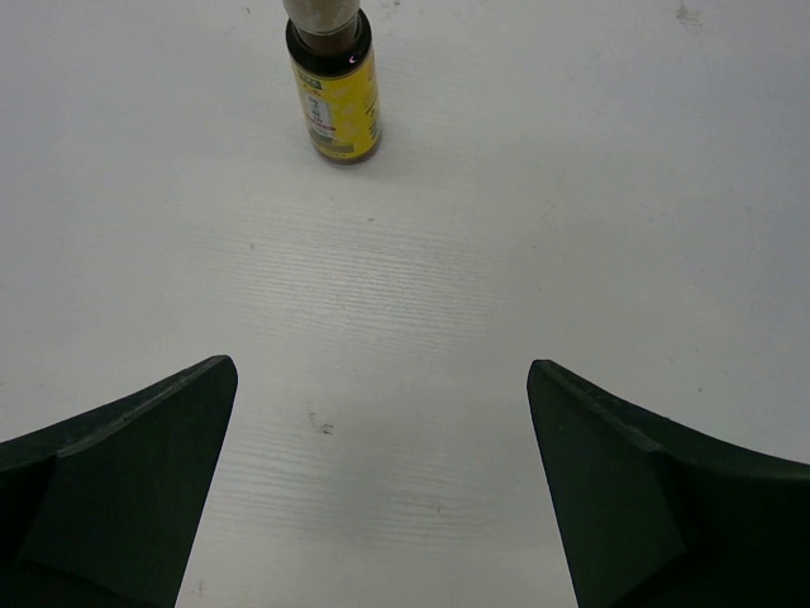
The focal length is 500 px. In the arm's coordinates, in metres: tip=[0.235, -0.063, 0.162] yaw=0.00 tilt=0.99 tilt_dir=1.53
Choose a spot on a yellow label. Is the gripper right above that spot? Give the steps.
Yellow label: at (342, 107)
Going straight down, the gripper lands at: (376, 366)
Gap right in the image ~ -0.019 m
Gap up in the image ~ 0.123 m
Image right, in the arm's axes = (cos(yaw), sin(yaw)) = (cos(0.00), sin(0.00)) = (1.000, 0.000)
Image up, in the arm's axes = (-sin(yaw), cos(yaw)) = (0.000, 1.000)
Move = gap right * image right + gap up * image up = -0.019 * (1.000, 0.000) + 0.123 * (0.000, 1.000) = (-0.019, 0.123) m
Goal = tip + move = (0.235, -0.063) + (-0.019, 0.123) = (0.216, 0.060) m
Length of the move = sqrt((-0.019)**2 + 0.123**2) = 0.124 m
Lined up (within 0.02 m)? 0.124 >= 0.02, so no
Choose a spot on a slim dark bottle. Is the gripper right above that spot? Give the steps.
Slim dark bottle: at (330, 47)
Going straight down, the gripper lands at: (376, 366)
Gap right in the image ~ -0.021 m
Gap up in the image ~ 0.126 m
Image right, in the arm's axes = (cos(yaw), sin(yaw)) = (cos(0.00), sin(0.00)) = (1.000, 0.000)
Image up, in the arm's axes = (-sin(yaw), cos(yaw)) = (0.000, 1.000)
Move = gap right * image right + gap up * image up = -0.021 * (1.000, 0.000) + 0.126 * (0.000, 1.000) = (-0.021, 0.126) m
Goal = tip + move = (0.235, -0.063) + (-0.021, 0.126) = (0.214, 0.063) m
Length of the move = sqrt((-0.021)**2 + 0.126**2) = 0.128 m
Lined up (within 0.02 m)? 0.128 >= 0.02, so no
